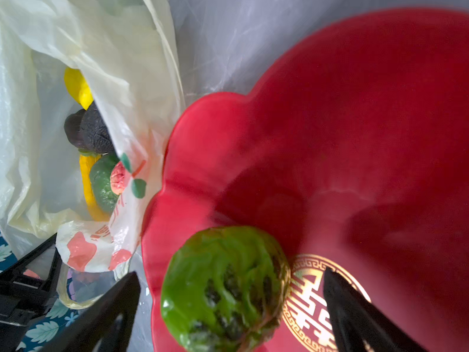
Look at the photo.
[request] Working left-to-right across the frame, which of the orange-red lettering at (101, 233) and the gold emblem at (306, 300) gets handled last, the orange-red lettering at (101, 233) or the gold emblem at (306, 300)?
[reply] The gold emblem
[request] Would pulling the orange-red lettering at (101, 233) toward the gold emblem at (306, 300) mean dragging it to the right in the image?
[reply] Yes
